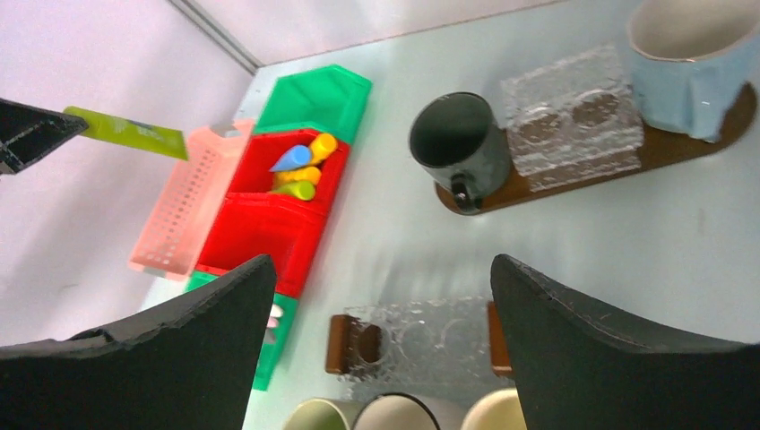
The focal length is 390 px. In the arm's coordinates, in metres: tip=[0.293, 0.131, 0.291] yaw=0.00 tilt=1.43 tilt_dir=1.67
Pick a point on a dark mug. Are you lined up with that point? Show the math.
Dark mug: at (457, 139)
Going straight down, the gripper lands at: (548, 360)
Offset right in the picture ≈ -0.040 m
Offset up in the picture ≈ 0.236 m
Picture right, in the arm's axes = (cos(yaw), sin(yaw)) = (cos(0.00), sin(0.00)) = (1.000, 0.000)
Picture up, in the arm's axes = (-sin(yaw), cos(yaw)) = (0.000, 1.000)
Move = offset right × picture right + offset up × picture up = -0.040 × (1.000, 0.000) + 0.236 × (0.000, 1.000) = (-0.040, 0.236) m
Goal = tip + move = (0.293, 0.131) + (-0.040, 0.236) = (0.253, 0.367) m
Distance to move = √((-0.040)² + 0.236²) = 0.239 m
Lined up (within 0.02 m)? 0.239 ≥ 0.02, so no
